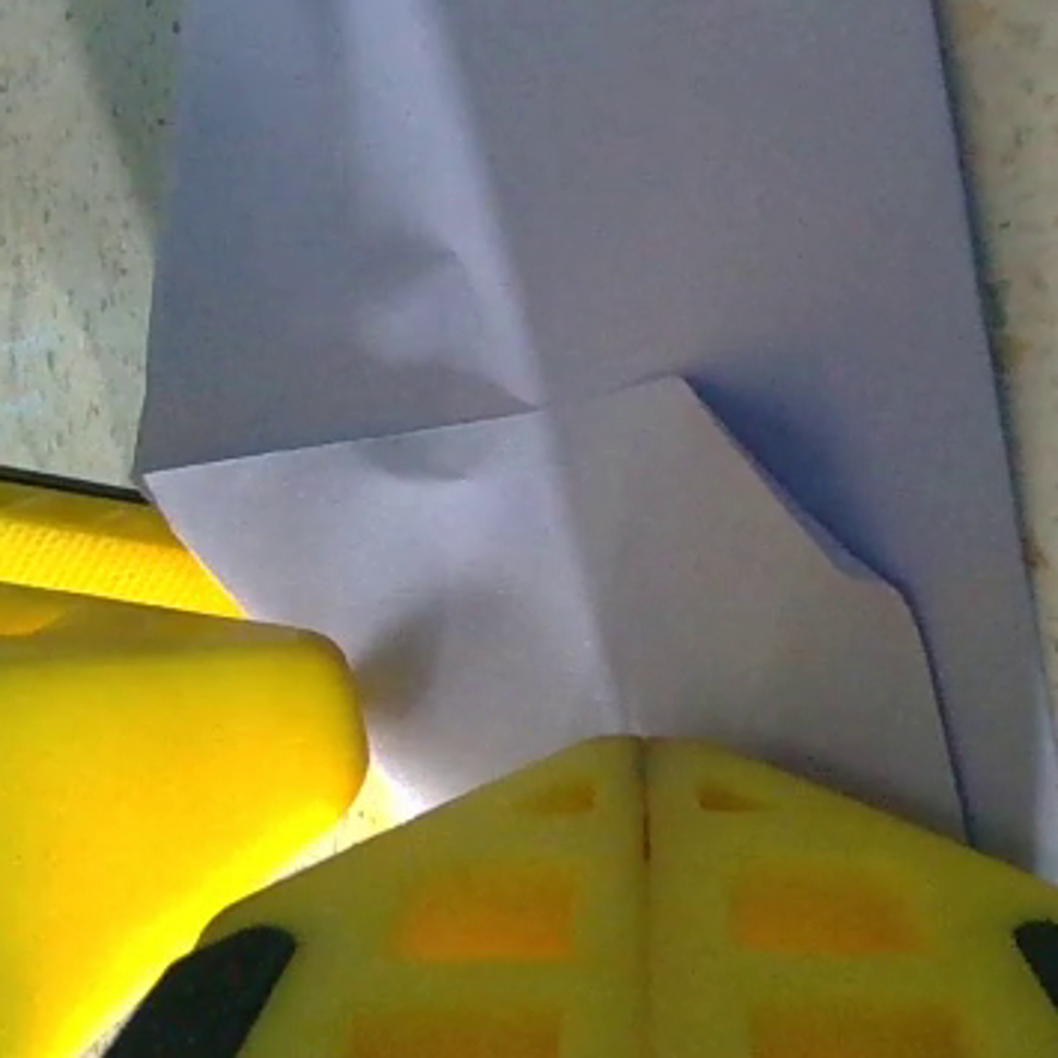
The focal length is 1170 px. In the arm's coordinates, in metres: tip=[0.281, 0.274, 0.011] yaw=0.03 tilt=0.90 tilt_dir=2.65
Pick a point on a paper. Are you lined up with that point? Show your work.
Paper: pixel (564, 93)
Going straight down, the gripper lands at: (700, 779)
Offset right in the picture ≈ -0.015 m
Offset up in the picture ≈ 0.058 m
Picture right, in the arm's axes = (cos(yaw), sin(yaw)) = (cos(0.03), sin(0.03)) = (1.000, 0.030)
Picture up, in the arm's axes = (-sin(yaw), cos(yaw)) = (-0.030, 1.000)
Move = offset right × picture right + offset up × picture up = -0.015 × (1.000, 0.030) + 0.058 × (-0.030, 1.000) = (-0.017, 0.058) m
Target = tip + move = (0.281, 0.274) + (-0.017, 0.058) = (0.264, 0.332) m
Distance to move = √((-0.017)² + 0.058²) = 0.060 m
Lined up (within 0.02 m)? 0.060 ≥ 0.02, so no
